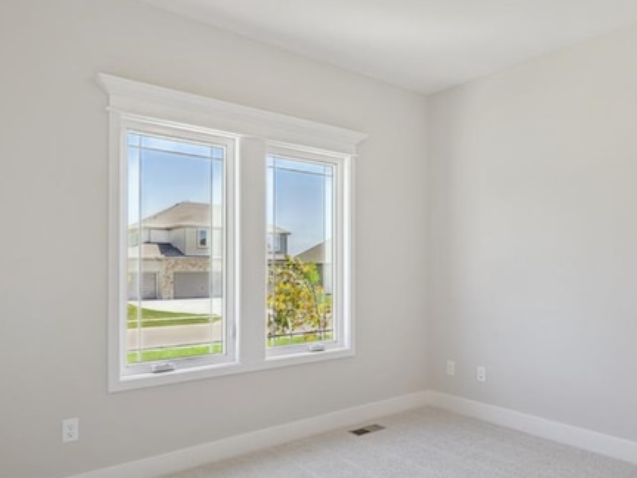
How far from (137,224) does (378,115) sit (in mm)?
2126

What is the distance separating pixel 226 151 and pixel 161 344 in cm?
131

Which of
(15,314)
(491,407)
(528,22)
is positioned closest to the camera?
(15,314)

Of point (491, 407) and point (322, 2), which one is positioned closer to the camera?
point (322, 2)

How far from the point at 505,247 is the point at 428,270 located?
803 millimetres

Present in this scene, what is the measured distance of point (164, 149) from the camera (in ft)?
10.6

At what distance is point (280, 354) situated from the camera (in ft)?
12.0

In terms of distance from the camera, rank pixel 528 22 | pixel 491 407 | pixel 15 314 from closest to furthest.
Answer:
pixel 15 314
pixel 528 22
pixel 491 407

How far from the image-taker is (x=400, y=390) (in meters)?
4.23

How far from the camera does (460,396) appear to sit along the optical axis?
4.13 metres

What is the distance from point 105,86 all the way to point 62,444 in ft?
6.30

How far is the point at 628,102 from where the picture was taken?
3.17m

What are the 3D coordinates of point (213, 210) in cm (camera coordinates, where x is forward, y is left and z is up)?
(343, 69, 18)

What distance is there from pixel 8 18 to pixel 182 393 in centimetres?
218

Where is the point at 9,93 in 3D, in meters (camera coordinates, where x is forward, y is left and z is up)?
(2.68, 1.52, 0.71)

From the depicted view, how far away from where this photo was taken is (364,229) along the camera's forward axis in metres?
4.11

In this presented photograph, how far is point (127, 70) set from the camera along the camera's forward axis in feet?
9.93

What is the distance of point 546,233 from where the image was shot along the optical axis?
3.60 meters

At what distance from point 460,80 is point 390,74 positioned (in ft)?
1.98

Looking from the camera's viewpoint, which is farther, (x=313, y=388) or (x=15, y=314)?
(x=313, y=388)

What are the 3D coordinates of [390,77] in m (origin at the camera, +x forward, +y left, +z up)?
(4.17, -0.58, 1.30)

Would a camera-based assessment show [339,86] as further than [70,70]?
Yes

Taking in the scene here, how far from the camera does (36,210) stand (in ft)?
8.88
